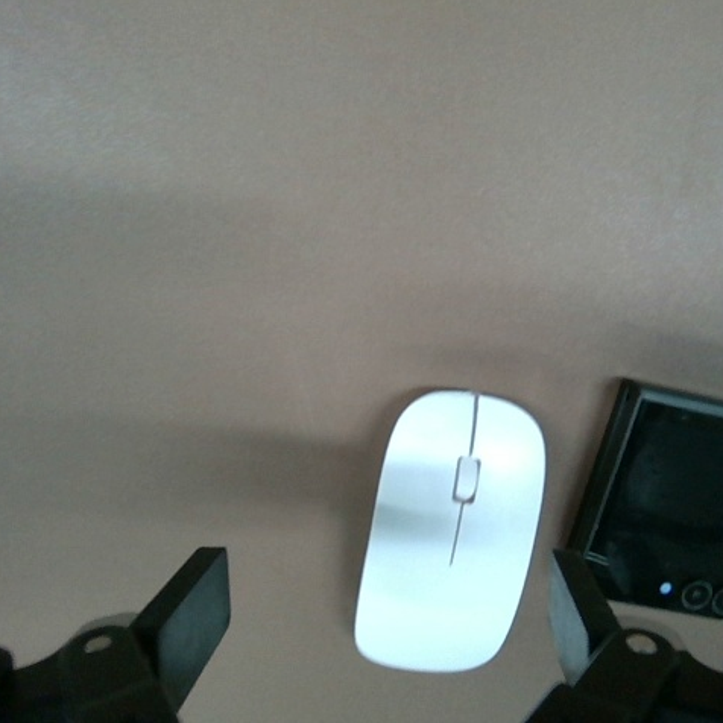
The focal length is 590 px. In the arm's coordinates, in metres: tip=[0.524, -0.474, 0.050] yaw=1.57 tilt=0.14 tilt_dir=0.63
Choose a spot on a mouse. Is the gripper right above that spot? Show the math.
Mouse: at (451, 526)
Going straight down, the gripper lands at: (386, 531)
Error right in the image: about 0.022 m
Error up in the image: about 0.001 m
Image right, in the arm's axes = (cos(yaw), sin(yaw)) = (cos(1.57), sin(1.57)) = (0.001, 1.000)
Image up, in the arm's axes = (-sin(yaw), cos(yaw)) = (-1.000, 0.001)
Move = error right * image right + error up * image up = 0.022 * (0.001, 1.000) + 0.001 * (-1.000, 0.001) = (-0.001, 0.022) m
Target = tip + move = (0.524, -0.474) + (-0.001, 0.022) = (0.523, -0.452) m
Length of the move = sqrt((-0.001)^2 + 0.022^2) = 0.022 m
Lined up (within 0.02 m)? 0.022 >= 0.02, so no
